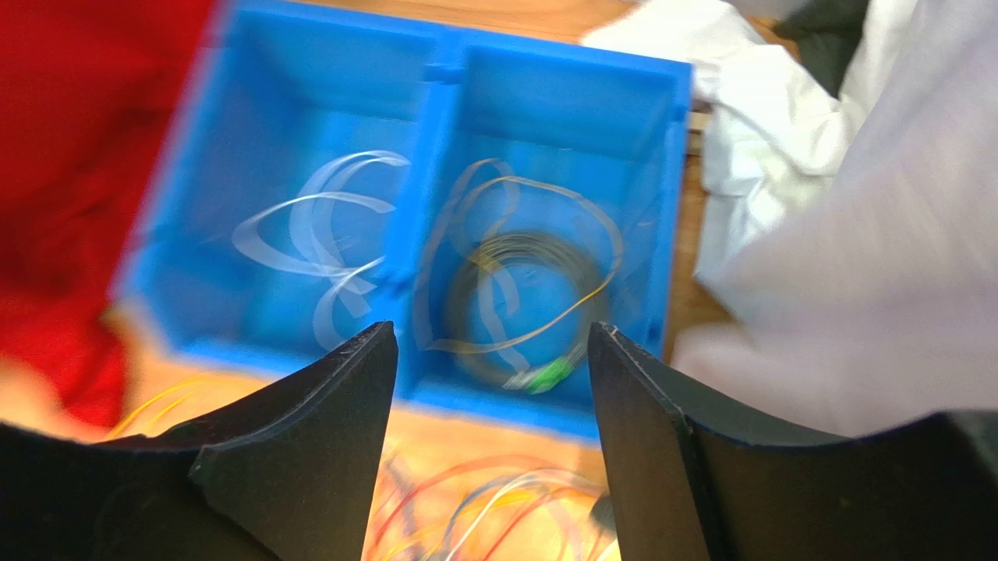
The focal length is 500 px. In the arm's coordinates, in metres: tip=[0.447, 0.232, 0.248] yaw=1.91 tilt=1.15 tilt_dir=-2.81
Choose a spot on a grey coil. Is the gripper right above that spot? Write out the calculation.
Grey coil: at (525, 246)
Where the gripper would land: (493, 382)
Error right in the picture ≈ 0.025 m
Error up in the picture ≈ 0.103 m
Picture right, in the arm's axes = (cos(yaw), sin(yaw)) = (cos(1.91), sin(1.91)) = (-0.333, 0.943)
Picture up, in the arm's axes = (-sin(yaw), cos(yaw)) = (-0.943, -0.333)
Move = error right × picture right + error up × picture up = 0.025 × (-0.333, 0.943) + 0.103 × (-0.943, -0.333) = (-0.105, -0.011) m
Target = tip + move = (0.447, 0.232) + (-0.105, -0.011) = (0.342, 0.221) m
Distance to move = √((-0.105)² + (-0.011)²) = 0.106 m
Lined up (within 0.02 m)? 0.106 ≥ 0.02, so no
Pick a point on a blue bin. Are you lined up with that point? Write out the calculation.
Blue bin: at (327, 84)
Where the gripper would land: (493, 382)
Error right in the picture ≈ -0.127 m
Error up in the picture ≈ 0.224 m
Picture right, in the arm's axes = (cos(yaw), sin(yaw)) = (cos(1.91), sin(1.91)) = (-0.333, 0.943)
Picture up, in the arm's axes = (-sin(yaw), cos(yaw)) = (-0.943, -0.333)
Move = error right × picture right + error up × picture up = -0.127 × (-0.333, 0.943) + 0.224 × (-0.943, -0.333) = (-0.169, -0.194) m
Target = tip + move = (0.447, 0.232) + (-0.169, -0.194) = (0.278, 0.038) m
Distance to move = √((-0.169)² + (-0.194)²) = 0.257 m
Lined up (within 0.02 m)? 0.257 ≥ 0.02, so no
